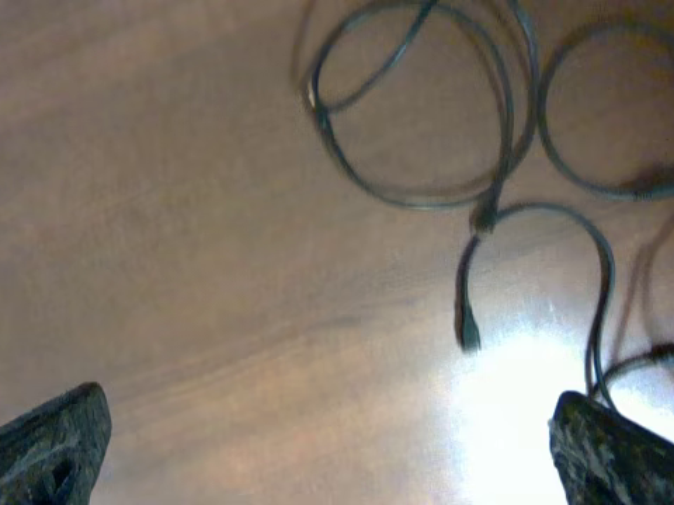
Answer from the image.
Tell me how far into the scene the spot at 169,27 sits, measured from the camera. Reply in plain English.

The estimated depth of the spot at 169,27 from the camera is 39 cm.

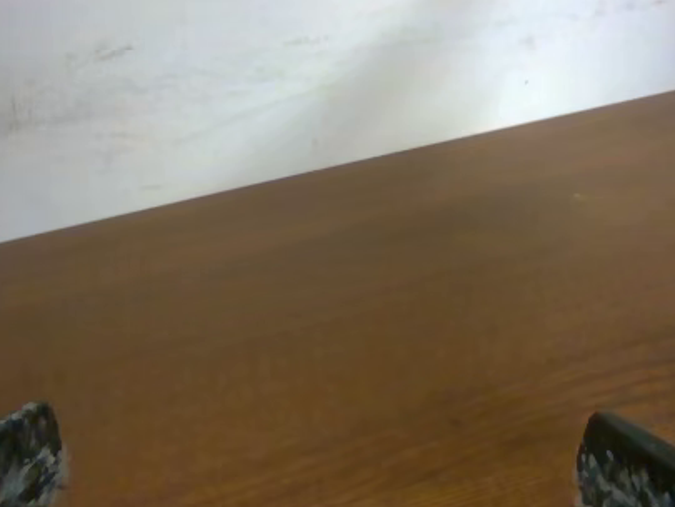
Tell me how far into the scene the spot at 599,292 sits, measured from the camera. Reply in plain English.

The estimated depth of the spot at 599,292 from the camera is 38 cm.

